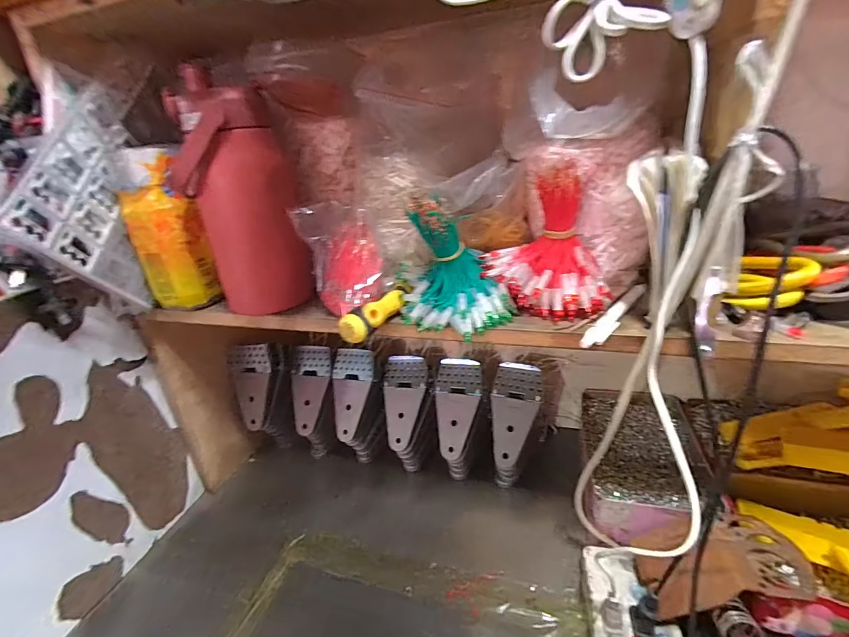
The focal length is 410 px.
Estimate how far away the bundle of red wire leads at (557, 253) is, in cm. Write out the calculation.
Endpoints: (549, 168), (588, 318)
Actual size ≈ 13.7 cm
Size in pixels = √((588 - 549)² + (318 - 168)²) = 155 px
Distance from the camera = focal length · actual size / size in pixels = 410 · 13.7 / 155 = 36.2 cm
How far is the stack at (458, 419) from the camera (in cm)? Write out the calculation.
Endpoints: (458, 358), (458, 480)
Actual size ≈ 17.9 cm
Size in pixels = 480 - 358 = 122 px
Distance from the camera = focal length · actual size / size in pixels = 410 · 17.9 / 122 = 60.2 cm
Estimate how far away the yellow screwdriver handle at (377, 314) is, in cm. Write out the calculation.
Endpoints: (338, 330), (407, 292)
Actual size ≈ 7.3 cm
Size in pixels = √((407 - 338)² + (330 - 292)²) = 79 px
Distance from the camera = focal length · actual size / size in pixels = 410 · 7.3 / 79 = 37.9 cm
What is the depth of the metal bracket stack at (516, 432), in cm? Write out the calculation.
Endpoints: (511, 361), (511, 486)
Actual size ≈ 17.6 cm
Size in pixels = 486 - 361 = 125 px
Distance from the camera = focal length · actual size / size in pixels = 410 · 17.6 / 125 = 57.7 cm
